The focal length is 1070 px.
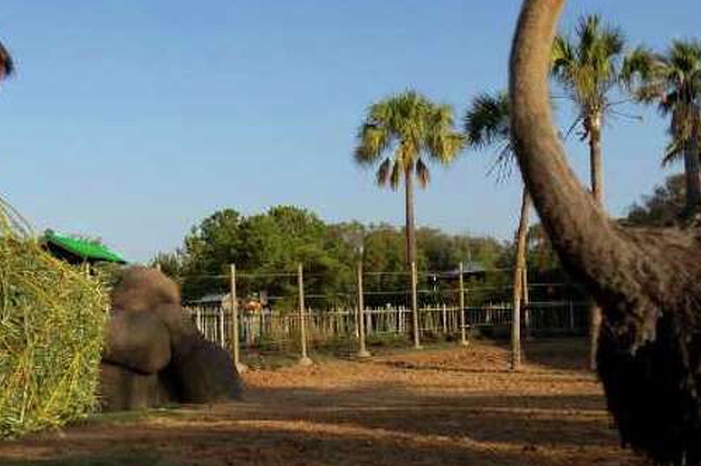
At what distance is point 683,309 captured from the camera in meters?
2.48

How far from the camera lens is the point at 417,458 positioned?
8.24 meters

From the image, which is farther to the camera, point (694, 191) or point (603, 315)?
point (694, 191)

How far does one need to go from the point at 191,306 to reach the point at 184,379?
9.98 m

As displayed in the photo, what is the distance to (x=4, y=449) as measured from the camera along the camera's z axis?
9210 mm

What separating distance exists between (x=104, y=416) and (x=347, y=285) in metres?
20.7

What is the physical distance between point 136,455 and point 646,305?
22.9 ft

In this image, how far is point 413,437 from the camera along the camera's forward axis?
9.57m

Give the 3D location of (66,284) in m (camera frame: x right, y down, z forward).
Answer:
(-0.68, 0.12, 2.56)

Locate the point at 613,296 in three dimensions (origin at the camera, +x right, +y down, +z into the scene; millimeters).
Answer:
(606, 150, 2479)

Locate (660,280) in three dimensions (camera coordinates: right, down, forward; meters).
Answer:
(0.71, 0.11, 2.48)

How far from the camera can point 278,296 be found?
85.1 feet

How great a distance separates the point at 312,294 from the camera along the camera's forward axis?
28.3 m

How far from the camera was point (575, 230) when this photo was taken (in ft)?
8.09

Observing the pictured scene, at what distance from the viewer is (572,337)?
27414 millimetres

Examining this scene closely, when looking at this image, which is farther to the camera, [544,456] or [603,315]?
[544,456]

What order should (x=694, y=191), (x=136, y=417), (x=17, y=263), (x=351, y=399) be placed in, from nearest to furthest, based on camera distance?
(x=17, y=263)
(x=136, y=417)
(x=351, y=399)
(x=694, y=191)

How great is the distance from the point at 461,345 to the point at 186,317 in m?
12.3

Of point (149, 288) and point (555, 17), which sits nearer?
point (555, 17)

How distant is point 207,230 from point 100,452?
32.4 m

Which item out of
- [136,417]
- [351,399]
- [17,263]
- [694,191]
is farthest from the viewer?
[694,191]

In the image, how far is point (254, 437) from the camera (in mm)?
9937

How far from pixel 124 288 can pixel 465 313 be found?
15638 millimetres
